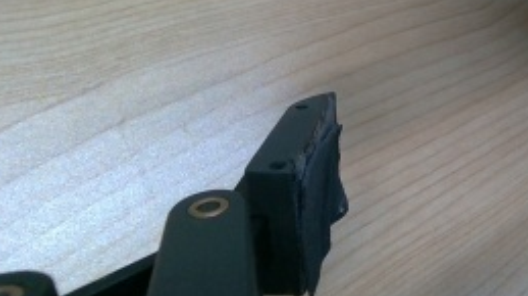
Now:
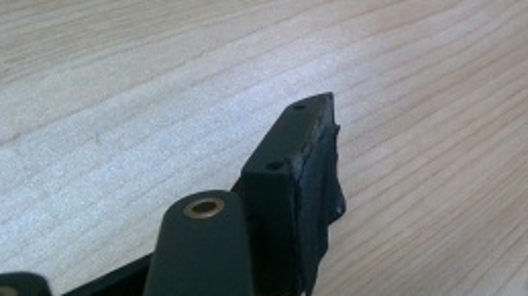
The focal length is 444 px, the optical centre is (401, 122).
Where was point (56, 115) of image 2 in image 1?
[152, 105]
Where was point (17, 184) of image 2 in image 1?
[121, 161]
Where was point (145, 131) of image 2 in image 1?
[224, 123]
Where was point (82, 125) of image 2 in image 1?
[173, 115]
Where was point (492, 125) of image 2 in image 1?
[525, 134]
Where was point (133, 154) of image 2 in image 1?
[213, 141]
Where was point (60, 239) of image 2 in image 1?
[153, 210]
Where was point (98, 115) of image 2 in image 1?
[186, 107]
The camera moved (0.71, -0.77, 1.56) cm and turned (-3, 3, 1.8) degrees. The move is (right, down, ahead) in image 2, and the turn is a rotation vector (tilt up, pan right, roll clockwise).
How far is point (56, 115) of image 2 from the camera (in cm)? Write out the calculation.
Match in image 1: (152, 105)
Lens distortion: small
With the camera's turn undone = (152, 105) rotated by (3, -3, -1.8) degrees = (119, 89)
Shift in x = 119 - 56 = 63 px
Pixels from centre = 119 - 401 = -282 px
Depth = (focal length * move right - pixels from centre * move ahead) / shift = (444 * 0.71 - (-282) * 1.56) / 63 = (315.24 - (-439.92)) / 63 = 755.16 / 63 = 12.0 cm
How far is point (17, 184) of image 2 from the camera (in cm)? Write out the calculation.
Match in image 1: (121, 161)
Lens distortion: too large to triangulate
Depth ≈ 10.8 cm
